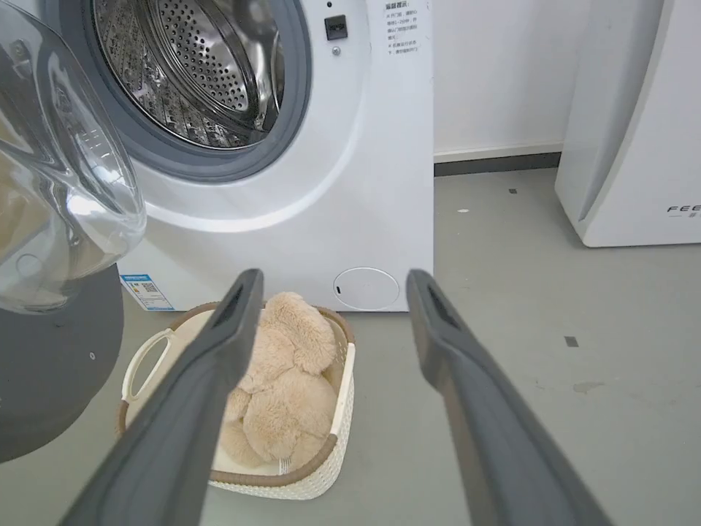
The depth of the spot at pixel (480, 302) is 69.5cm.
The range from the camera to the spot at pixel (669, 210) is 64.6cm.
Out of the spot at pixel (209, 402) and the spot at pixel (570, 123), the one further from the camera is the spot at pixel (570, 123).
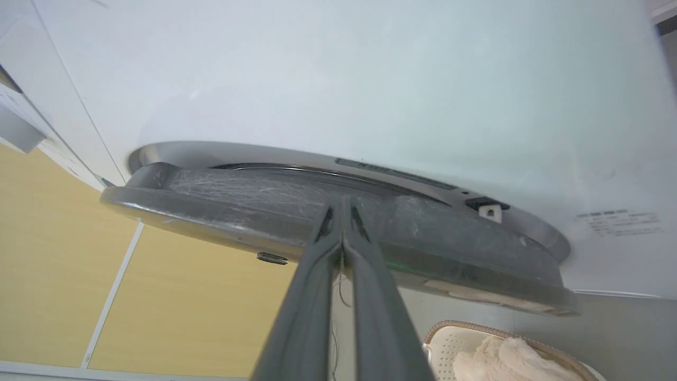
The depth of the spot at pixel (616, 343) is 40.2cm.
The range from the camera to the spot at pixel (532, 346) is 37.2cm.
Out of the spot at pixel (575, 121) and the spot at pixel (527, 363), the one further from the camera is the spot at pixel (527, 363).
